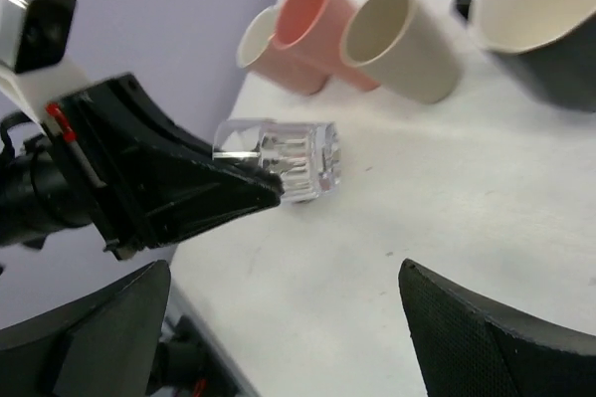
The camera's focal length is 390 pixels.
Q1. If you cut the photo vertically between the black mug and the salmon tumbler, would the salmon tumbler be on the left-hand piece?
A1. yes

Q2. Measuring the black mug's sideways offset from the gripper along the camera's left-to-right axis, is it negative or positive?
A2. positive

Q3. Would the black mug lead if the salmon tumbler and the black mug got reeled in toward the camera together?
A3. yes

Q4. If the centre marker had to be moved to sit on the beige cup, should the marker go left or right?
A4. right

